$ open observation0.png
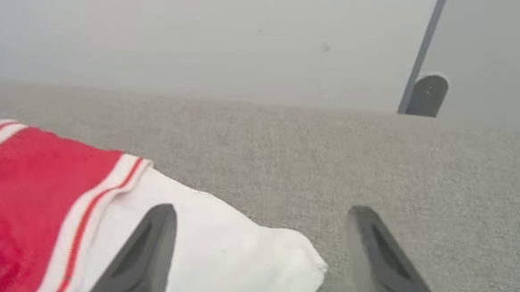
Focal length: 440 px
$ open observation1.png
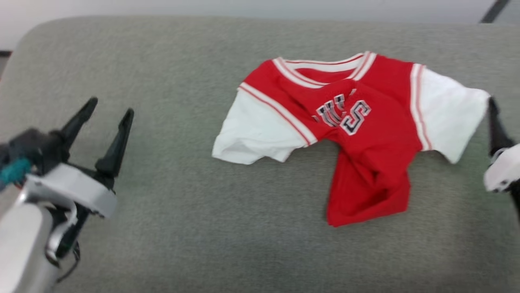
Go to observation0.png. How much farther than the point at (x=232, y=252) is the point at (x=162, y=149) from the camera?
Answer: 6.1 centimetres
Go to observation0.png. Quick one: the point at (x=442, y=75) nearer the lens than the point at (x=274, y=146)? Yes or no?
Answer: no
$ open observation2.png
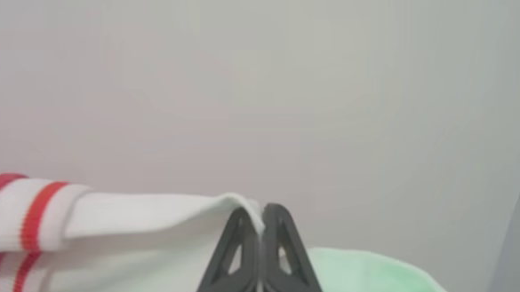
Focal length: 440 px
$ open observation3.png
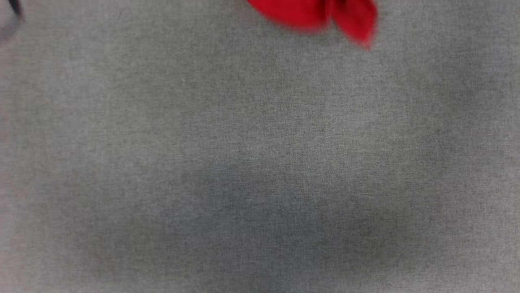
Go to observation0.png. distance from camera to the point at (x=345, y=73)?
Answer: 49.5 centimetres
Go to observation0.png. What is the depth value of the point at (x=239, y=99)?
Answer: 52.1 centimetres
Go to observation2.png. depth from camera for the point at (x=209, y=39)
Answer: 29.8 centimetres
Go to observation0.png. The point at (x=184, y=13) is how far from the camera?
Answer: 45.4 centimetres
